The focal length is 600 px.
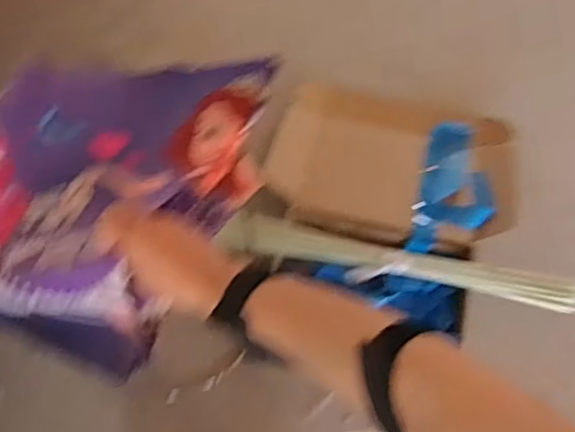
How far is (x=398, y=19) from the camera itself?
1260 mm

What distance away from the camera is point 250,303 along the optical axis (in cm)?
46.2

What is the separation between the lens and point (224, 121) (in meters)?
0.702

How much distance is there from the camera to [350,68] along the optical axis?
1.322 metres

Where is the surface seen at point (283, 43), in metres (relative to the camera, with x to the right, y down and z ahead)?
(-0.009, -0.381, 1.331)

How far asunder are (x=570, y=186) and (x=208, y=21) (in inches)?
31.88

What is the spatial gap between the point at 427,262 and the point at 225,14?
0.711 meters

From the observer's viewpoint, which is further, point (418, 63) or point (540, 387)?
point (418, 63)

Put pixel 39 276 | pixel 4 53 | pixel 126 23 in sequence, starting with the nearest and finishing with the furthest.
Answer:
1. pixel 39 276
2. pixel 4 53
3. pixel 126 23

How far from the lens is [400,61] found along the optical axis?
127.9cm

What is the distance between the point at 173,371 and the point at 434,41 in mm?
822

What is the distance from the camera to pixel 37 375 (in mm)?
1103

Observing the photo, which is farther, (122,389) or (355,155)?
(355,155)

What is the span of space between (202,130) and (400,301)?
19.82 inches

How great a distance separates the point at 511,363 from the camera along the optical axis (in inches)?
43.41

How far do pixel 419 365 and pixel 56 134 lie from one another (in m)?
0.529

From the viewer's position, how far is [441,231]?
1052 mm

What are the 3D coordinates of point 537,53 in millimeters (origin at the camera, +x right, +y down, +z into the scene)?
(456, -296, 1112)

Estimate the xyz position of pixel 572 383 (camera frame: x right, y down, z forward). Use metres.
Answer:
(0.490, 0.287, 1.049)

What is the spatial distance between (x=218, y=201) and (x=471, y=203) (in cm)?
59.2

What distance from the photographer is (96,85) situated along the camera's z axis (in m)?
0.762

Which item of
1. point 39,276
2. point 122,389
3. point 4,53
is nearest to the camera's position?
point 39,276

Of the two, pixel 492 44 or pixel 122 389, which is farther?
pixel 492 44
